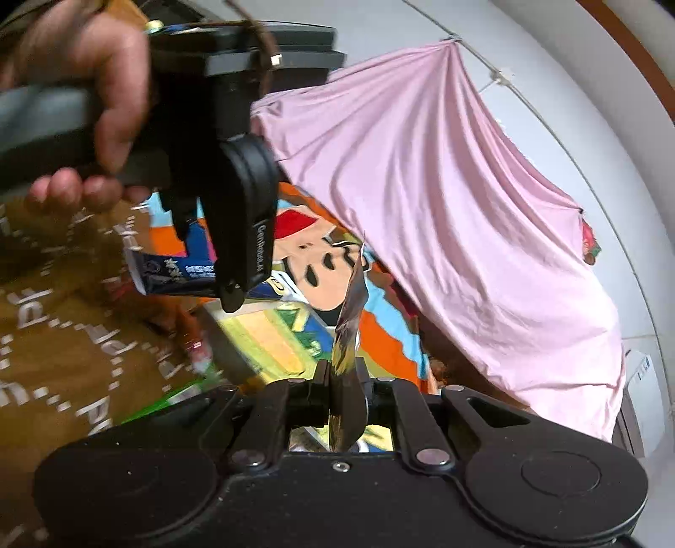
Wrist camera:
[request] Work out how far the spot at pixel (159,320) is from the camera's viewpoint.
a: 24.1 centimeters
b: 13.7 centimeters
[reply] a
[request] Am I right that the dinosaur box at (270,332) is closer to the camera than the blue packet at (177,274), or not?
a: No
b: Yes
[reply] a
[request] How much farther than the spot at pixel (169,345) is the spot at pixel (409,23) from the camera?
a: 81.1 centimeters
b: 47.5 centimeters
[reply] a
[request] What's the z-distance of the spot at pixel (225,102) from the camera?
a: 9.8 centimeters
b: 19.7 centimeters
c: 4.9 centimeters
[reply] a
[request] Tell me how far into the scene the spot at pixel (341,28) sits, measured from the camera.
a: 107.8 centimeters
b: 390.6 centimeters
c: 205.2 centimeters
[reply] a
[request] Find the distance between the spot at pixel (81,384) and the camera.
a: 27.2 centimeters
b: 2.7 centimeters
c: 12.6 centimeters
d: 5.8 centimeters
[reply] c
[request] Please determine how far apart the dinosaur box at (270,332) and the spot at pixel (341,28) are.
a: 141.5 centimeters
b: 561.8 centimeters
c: 282.0 centimeters
[reply] a
[request] Does the spot at pixel (443,154) lie beyond 130 centimeters of the camera?
a: Yes
b: No
[reply] b
